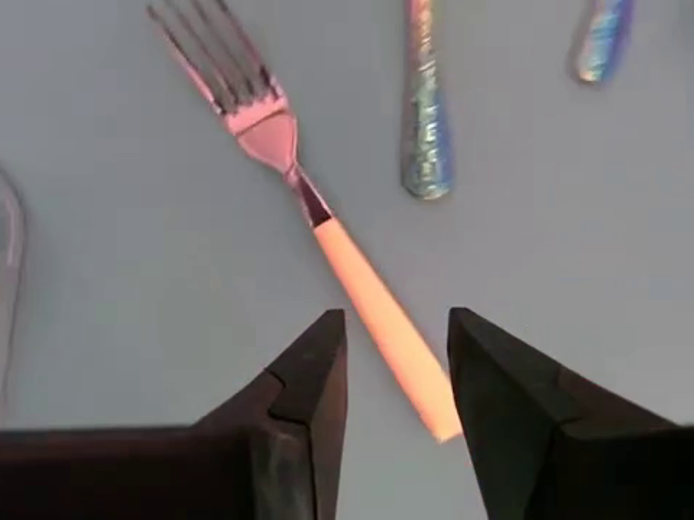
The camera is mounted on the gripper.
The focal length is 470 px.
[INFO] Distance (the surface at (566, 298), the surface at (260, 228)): 135 mm
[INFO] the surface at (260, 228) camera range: 186 mm
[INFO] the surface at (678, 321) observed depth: 212 mm
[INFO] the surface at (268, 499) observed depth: 43 mm
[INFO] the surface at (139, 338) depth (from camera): 193 mm
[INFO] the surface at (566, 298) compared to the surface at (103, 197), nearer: the surface at (103, 197)
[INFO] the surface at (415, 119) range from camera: 178 mm
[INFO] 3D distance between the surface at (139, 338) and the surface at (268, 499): 170 mm
